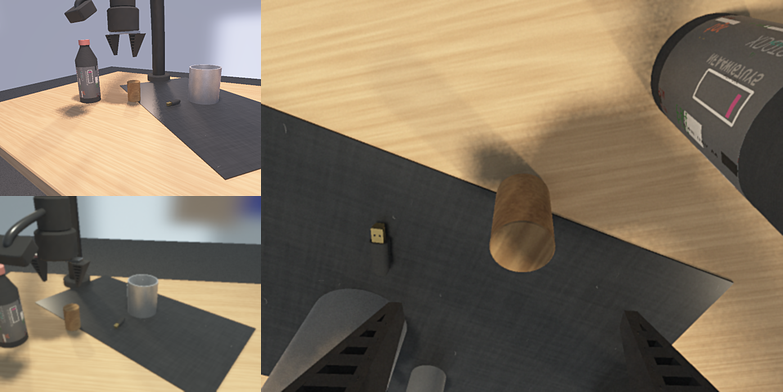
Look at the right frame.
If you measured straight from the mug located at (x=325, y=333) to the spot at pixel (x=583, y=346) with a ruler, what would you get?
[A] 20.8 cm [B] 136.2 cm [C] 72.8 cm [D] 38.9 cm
A
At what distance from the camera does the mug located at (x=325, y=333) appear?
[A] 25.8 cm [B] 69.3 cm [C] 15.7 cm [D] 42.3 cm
A
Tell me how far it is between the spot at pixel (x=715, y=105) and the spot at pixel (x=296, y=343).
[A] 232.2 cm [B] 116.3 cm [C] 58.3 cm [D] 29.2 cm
D
